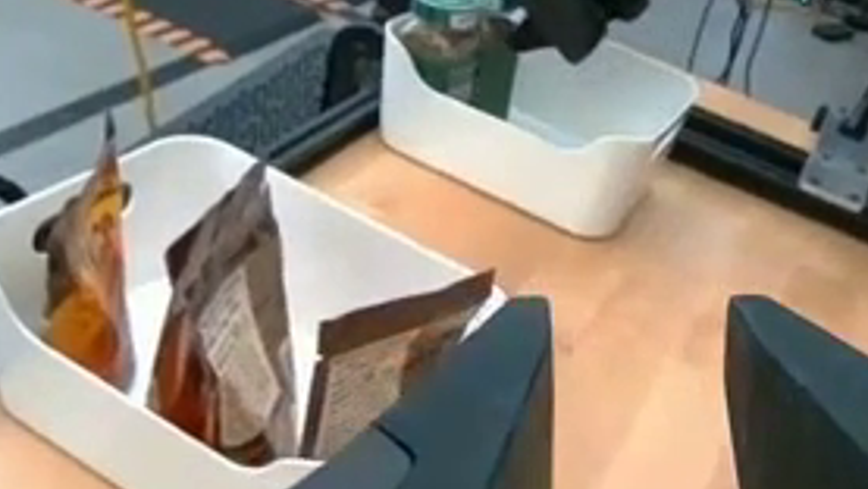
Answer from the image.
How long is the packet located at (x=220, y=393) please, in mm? 91 millimeters.
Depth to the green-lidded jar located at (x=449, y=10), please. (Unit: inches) 25.6 inches.
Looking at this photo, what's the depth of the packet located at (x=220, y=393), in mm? 366 millimeters.
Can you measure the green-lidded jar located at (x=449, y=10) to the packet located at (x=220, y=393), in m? 0.345 meters.
